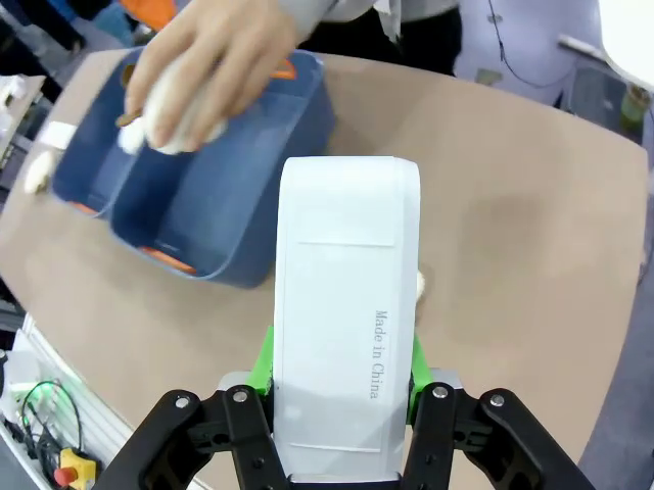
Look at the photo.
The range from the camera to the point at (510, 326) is 335mm.
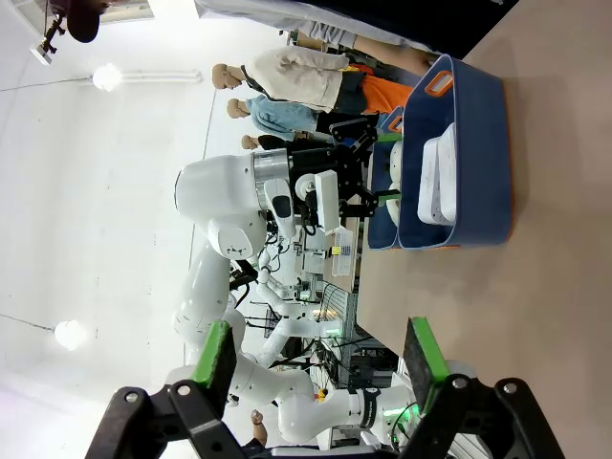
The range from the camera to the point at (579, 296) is 270mm.
